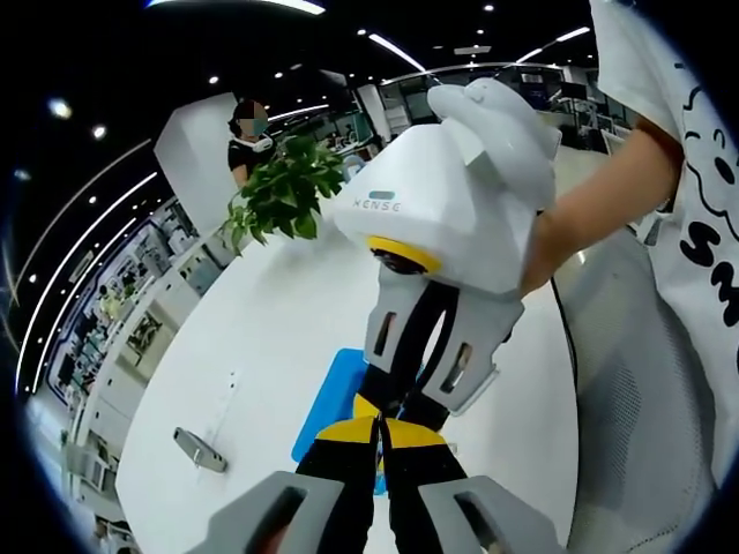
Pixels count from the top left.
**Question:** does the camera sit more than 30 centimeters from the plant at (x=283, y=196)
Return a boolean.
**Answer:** True

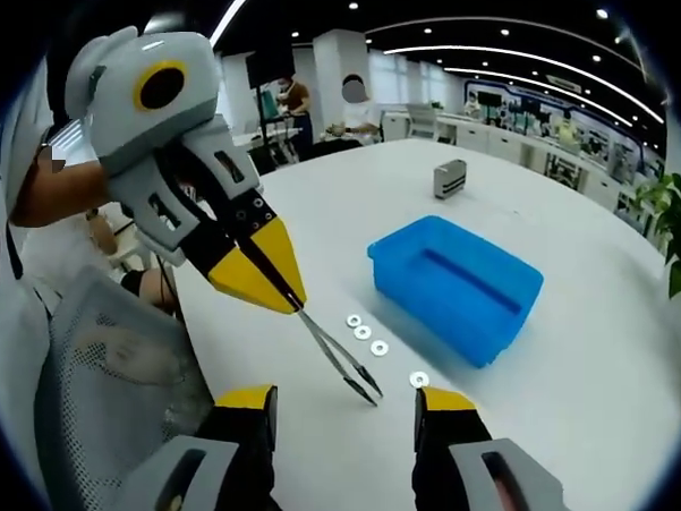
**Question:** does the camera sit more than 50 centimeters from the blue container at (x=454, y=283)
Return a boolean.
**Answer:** False

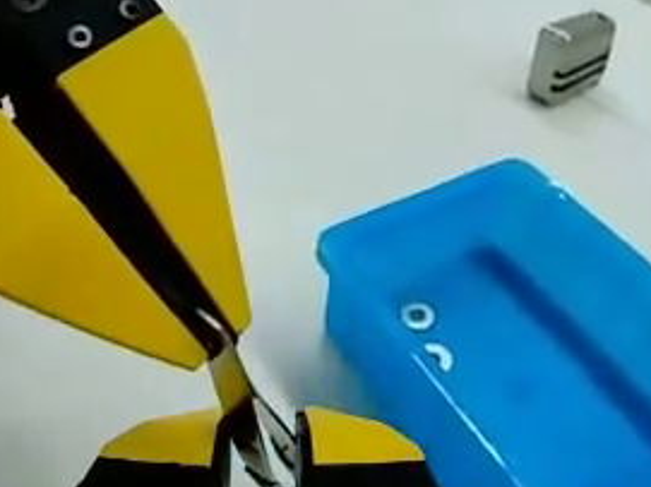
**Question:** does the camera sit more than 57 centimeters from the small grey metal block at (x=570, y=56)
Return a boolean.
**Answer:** False

